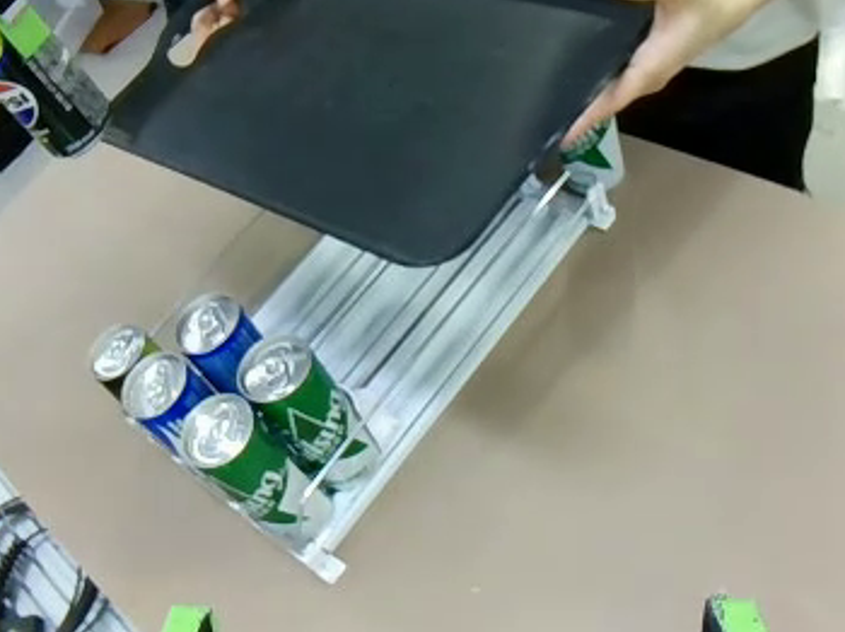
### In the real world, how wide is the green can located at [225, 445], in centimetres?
Maybe 4.5cm.

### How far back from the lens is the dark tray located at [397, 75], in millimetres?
It's roughly 611mm from the lens.

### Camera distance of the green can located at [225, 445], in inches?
The depth is 20.5in.

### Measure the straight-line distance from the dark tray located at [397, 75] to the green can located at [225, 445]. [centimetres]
It comes to 28.7cm.

